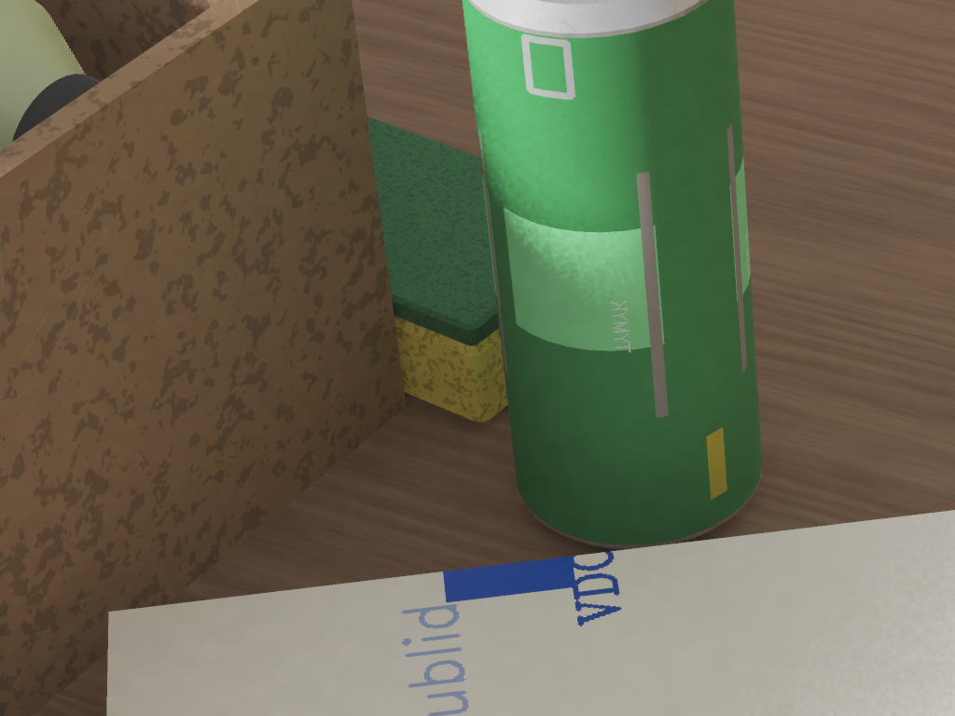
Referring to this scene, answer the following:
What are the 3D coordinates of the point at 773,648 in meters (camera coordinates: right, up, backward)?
(0.057, -0.056, -0.683)

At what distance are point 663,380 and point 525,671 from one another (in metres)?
0.071

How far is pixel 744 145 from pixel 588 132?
0.637ft

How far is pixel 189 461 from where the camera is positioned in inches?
29.10

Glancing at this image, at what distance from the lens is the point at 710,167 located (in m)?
0.696

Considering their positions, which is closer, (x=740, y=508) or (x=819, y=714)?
(x=819, y=714)

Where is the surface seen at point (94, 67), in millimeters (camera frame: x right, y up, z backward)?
(-86, 65, -792)

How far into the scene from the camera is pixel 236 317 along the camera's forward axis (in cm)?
73.7

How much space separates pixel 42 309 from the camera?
68.7 cm

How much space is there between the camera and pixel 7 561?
2.304 feet

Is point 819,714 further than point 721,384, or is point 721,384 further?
point 721,384

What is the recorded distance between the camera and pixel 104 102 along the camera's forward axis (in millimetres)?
684

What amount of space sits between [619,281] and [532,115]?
0.040 metres

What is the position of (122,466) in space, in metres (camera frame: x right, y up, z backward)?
(-0.072, -0.022, -0.722)

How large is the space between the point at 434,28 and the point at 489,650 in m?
0.280

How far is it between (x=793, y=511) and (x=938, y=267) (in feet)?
0.312

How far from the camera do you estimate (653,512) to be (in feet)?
2.415

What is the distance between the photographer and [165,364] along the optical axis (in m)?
0.723

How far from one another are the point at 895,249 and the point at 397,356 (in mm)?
125

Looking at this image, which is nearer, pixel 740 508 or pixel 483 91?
pixel 483 91

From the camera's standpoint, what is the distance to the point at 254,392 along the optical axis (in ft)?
2.459
